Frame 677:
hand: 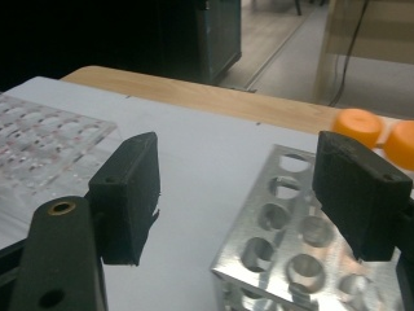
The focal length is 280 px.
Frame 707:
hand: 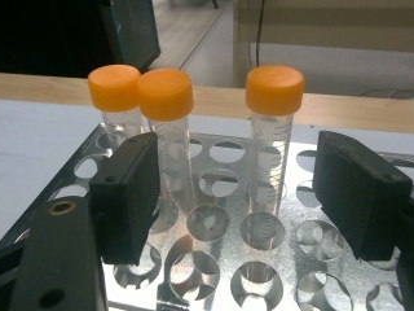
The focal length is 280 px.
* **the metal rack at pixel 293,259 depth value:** 10.7 cm.
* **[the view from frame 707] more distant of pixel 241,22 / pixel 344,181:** Pixel 241,22.
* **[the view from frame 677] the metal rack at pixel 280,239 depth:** 14.1 cm.
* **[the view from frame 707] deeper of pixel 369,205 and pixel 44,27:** Pixel 44,27.
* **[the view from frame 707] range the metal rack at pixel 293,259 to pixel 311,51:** 227.4 cm.
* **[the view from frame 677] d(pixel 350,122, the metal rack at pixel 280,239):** 6.5 cm.
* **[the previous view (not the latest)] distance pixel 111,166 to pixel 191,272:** 15.5 cm.
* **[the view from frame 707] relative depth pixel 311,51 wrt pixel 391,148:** 183.3 cm.
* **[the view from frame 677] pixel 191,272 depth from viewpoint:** 20.8 cm.
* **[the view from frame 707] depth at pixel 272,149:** 11.2 cm.
